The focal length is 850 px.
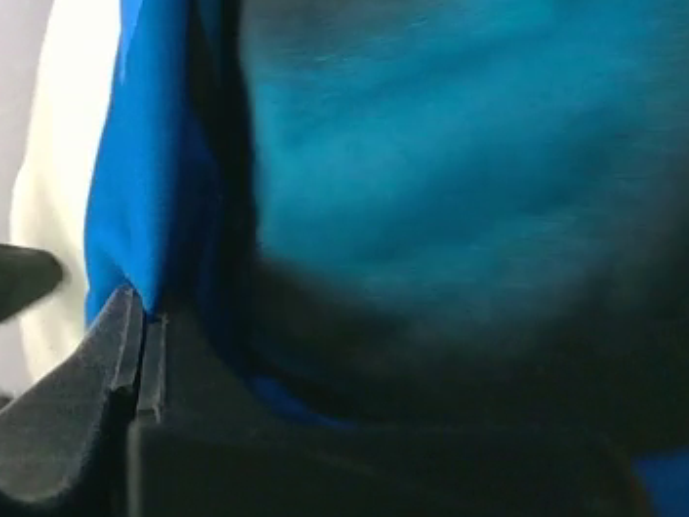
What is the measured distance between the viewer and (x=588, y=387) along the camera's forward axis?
15.3 cm

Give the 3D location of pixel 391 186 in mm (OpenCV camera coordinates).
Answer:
(8, -14, 165)

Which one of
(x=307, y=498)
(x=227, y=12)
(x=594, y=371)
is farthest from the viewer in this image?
(x=227, y=12)

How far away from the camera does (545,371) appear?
155 mm

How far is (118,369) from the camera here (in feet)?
0.333

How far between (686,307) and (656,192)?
1.9cm

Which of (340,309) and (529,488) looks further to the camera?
(340,309)

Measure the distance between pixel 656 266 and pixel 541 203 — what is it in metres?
0.021

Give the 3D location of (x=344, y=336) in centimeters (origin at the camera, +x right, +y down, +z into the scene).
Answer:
(-0.1, 1.4, 16.2)

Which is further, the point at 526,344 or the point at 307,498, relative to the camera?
the point at 526,344

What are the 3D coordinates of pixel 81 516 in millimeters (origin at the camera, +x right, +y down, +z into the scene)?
(-20, 19, 61)

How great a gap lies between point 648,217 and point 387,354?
0.164 feet

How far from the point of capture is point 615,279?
0.153m

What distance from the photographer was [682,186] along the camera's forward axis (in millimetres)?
151

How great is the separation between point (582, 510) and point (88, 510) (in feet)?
0.145

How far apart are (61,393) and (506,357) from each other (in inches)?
3.48

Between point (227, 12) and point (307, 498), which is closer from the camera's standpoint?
point (307, 498)

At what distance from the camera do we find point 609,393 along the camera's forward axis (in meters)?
0.152

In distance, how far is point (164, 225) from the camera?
15.0cm

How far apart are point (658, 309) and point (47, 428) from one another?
4.20 inches

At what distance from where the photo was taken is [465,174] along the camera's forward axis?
161 millimetres

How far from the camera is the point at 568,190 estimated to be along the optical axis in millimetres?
156

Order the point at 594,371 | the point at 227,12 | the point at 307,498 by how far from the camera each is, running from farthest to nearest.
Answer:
the point at 227,12
the point at 594,371
the point at 307,498
